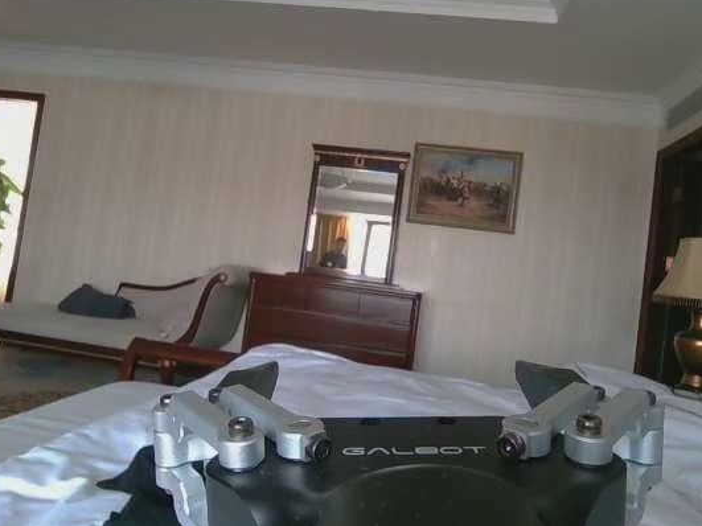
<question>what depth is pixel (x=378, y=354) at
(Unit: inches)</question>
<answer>129.4 in</answer>
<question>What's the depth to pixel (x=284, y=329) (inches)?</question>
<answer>133.1 in</answer>
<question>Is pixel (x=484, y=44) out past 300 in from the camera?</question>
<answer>no</answer>
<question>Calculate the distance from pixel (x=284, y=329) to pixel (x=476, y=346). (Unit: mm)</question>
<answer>1328 mm</answer>
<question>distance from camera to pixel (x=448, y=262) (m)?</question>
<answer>3.673 m</answer>
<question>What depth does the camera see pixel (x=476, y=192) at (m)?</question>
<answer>3.654 m</answer>
